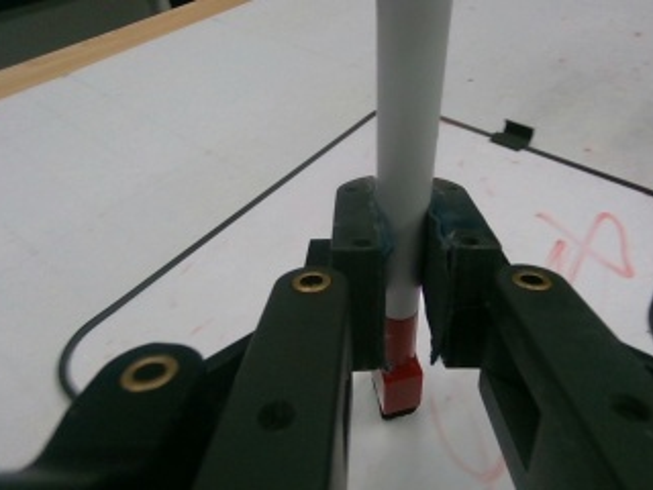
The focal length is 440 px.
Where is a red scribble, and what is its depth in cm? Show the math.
Position in the image: (613, 266)
Edges: (551, 247), (626, 244)
Apparent span = sqrt((626 - 551)^2 + (247 - 244)^2) = 75 px
Physical span: about 3.1 cm
Depth = focal length * physical span / apparent span = 440 * 3.1 / 75 = 18.2 cm
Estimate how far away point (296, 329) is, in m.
0.062
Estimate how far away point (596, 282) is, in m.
0.164
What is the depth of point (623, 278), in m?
0.165
